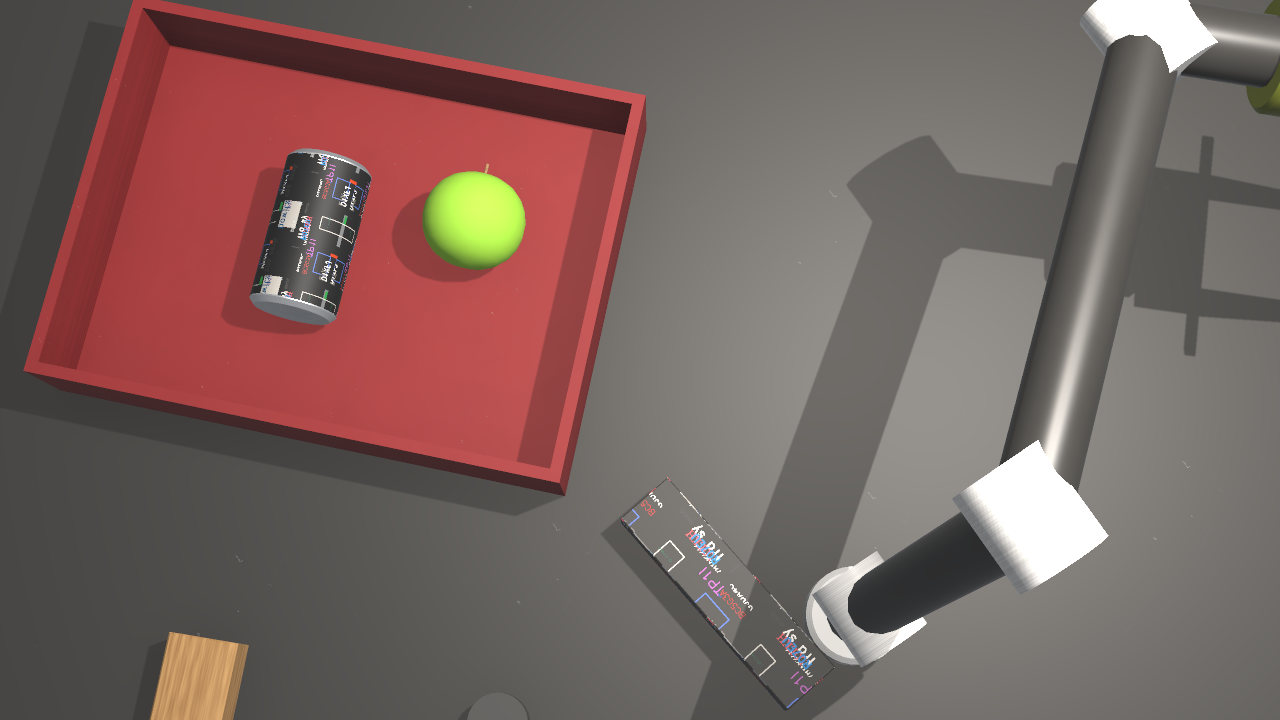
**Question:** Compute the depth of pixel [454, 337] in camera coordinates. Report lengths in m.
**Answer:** 1.25 meters.

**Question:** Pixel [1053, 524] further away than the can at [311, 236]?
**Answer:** No.

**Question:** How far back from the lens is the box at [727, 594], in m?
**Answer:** 1.17 meters.

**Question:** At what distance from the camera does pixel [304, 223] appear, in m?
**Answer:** 1.20 meters.

